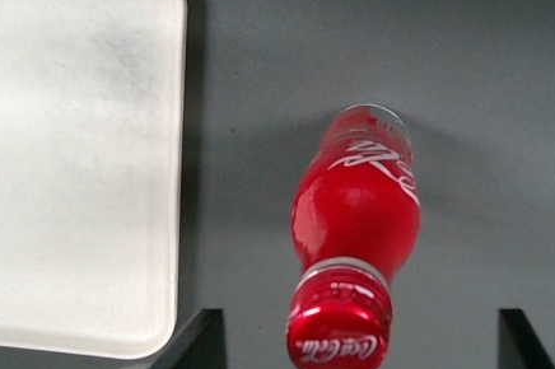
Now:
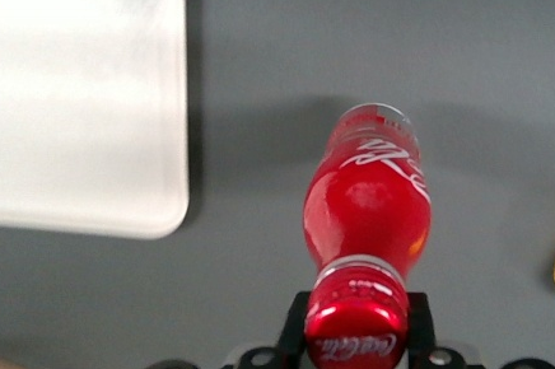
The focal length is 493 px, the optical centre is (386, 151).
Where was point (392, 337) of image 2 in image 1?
moved
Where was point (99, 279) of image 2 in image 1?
out of view
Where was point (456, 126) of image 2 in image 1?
[505, 240]
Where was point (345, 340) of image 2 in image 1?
moved
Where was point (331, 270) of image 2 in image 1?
moved
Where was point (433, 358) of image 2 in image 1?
on the gripper
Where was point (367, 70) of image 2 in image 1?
hidden
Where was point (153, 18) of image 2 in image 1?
[143, 105]
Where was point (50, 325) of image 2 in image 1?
out of view
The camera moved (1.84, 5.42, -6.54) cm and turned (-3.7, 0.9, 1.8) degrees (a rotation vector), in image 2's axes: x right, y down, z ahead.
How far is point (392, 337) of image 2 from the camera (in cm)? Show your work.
Same point in image 1: it moved, so can't triangulate
Estimated depth ≈ 12.4 cm
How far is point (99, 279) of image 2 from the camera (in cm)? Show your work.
Same point in image 1: out of view, so can't triangulate
Estimated depth ≈ 42.1 cm
